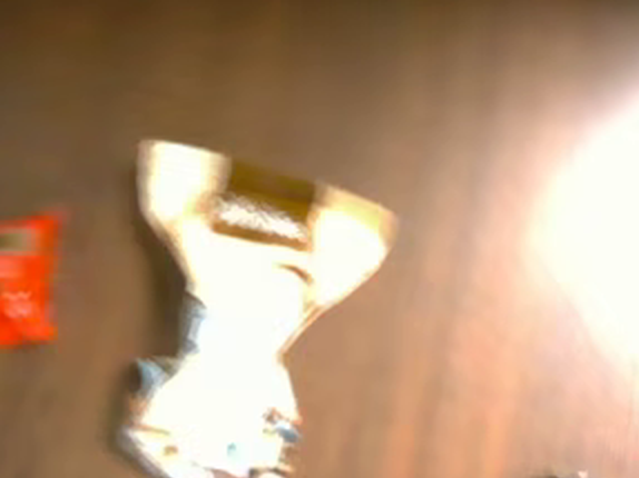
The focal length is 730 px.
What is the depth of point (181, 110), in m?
0.496
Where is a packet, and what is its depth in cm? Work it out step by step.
Pixel: (279, 241)
Endpoints: (155, 475), (273, 174)
Apparent size = sqrt((273 - 155)**2 + (475 - 174)**2) = 323 px
True size ~ 19.9 cm
Distance = focal length * true size / apparent size = 730 * 19.9 / 323 = 45.0 cm
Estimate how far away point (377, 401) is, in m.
0.455
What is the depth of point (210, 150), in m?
0.489
